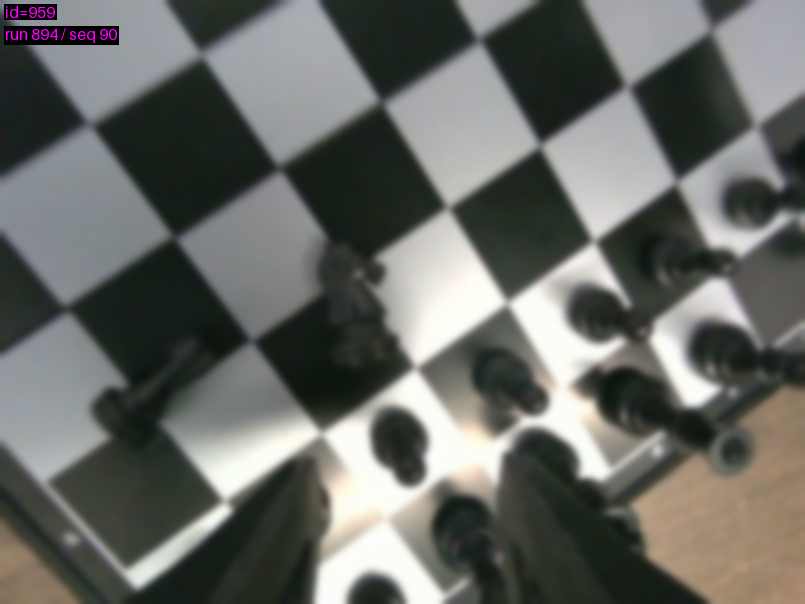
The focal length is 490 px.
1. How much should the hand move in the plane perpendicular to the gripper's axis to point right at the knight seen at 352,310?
1.5 cm left, then 1.6 cm up
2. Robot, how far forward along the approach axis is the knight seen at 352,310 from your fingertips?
Around 4.6 cm
